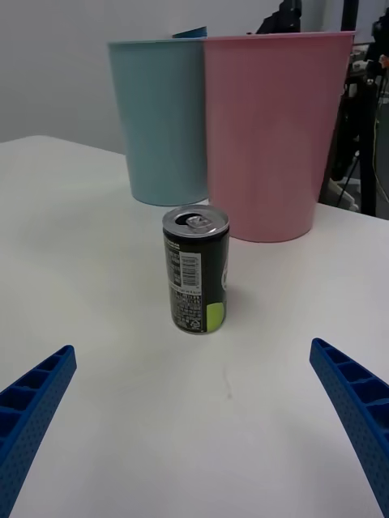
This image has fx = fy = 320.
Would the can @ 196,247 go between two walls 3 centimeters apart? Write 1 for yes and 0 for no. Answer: 0
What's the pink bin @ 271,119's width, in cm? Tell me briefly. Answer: The span of the pink bin @ 271,119 from edge to edge is 14.1 centimeters.
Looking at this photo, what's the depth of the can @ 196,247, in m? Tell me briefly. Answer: From the lens, the can @ 196,247 is about 0.232 meters away.
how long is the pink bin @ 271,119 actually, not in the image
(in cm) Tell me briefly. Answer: Based on the photo, the length of the pink bin @ 271,119 is estimated at 21.9 centimeters.
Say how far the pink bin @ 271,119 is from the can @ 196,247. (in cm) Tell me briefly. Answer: From the pink bin @ 271,119 to the can @ 196,247 it is 18.1 centimeters.
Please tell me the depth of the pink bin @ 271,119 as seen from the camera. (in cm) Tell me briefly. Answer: In camera coordinates, the pink bin @ 271,119 has a depth of 32.3 centimeters.
